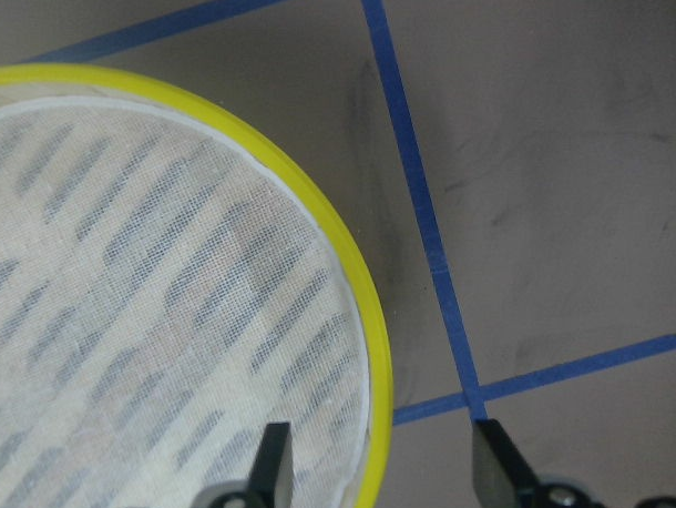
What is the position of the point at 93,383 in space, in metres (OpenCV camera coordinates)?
(-0.100, 0.053, 0.212)

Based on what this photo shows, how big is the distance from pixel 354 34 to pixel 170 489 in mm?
226

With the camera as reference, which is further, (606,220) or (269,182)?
(606,220)

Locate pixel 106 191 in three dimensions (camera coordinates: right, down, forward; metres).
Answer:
(-0.089, -0.024, 0.198)

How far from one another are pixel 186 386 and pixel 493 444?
12.8 centimetres

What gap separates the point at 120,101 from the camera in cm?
18.1

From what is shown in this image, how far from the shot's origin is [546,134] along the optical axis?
268 mm

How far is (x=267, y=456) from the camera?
0.132 m

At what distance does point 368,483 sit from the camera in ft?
0.587

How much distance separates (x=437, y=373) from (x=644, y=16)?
21.7 centimetres

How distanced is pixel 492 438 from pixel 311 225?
0.098m

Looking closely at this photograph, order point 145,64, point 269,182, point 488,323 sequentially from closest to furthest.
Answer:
point 269,182 < point 145,64 < point 488,323

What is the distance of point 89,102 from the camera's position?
0.182 m

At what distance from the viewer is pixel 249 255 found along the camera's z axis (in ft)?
0.664

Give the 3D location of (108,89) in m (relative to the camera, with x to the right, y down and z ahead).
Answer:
(-0.072, -0.052, 0.162)

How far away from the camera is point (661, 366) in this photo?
11.45 inches

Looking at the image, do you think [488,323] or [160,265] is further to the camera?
[488,323]

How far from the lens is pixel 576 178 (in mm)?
272

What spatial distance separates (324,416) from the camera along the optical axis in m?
0.204

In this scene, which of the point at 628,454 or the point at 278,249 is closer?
the point at 278,249

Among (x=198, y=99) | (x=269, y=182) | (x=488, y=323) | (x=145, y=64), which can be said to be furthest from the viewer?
(x=488, y=323)

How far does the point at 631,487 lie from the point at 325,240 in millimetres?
258
